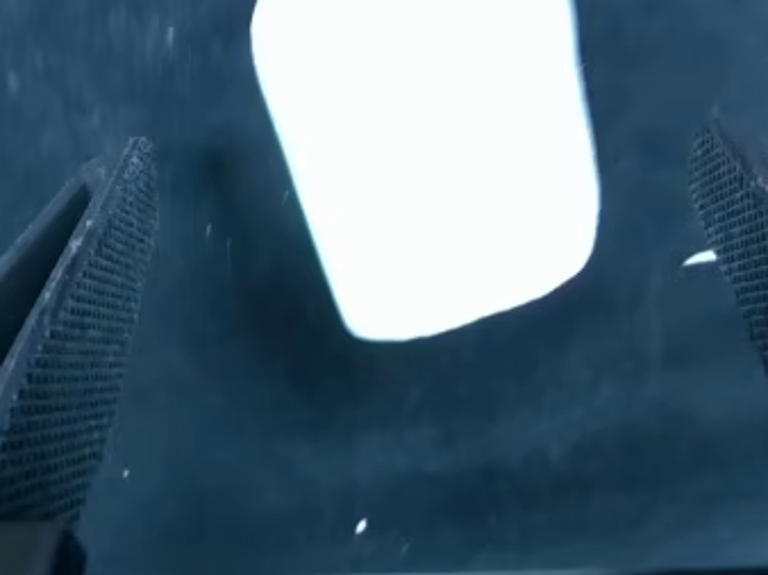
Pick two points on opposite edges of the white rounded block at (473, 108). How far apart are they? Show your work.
Real size ~ 6.2 cm
Opposite edges: (292, 169), (579, 73)
Size in the image = sqrt((579 - 292)**2 + (169 - 73)**2) = 303 px
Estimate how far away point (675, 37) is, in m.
0.165
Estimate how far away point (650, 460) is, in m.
0.220
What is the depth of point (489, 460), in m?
0.210
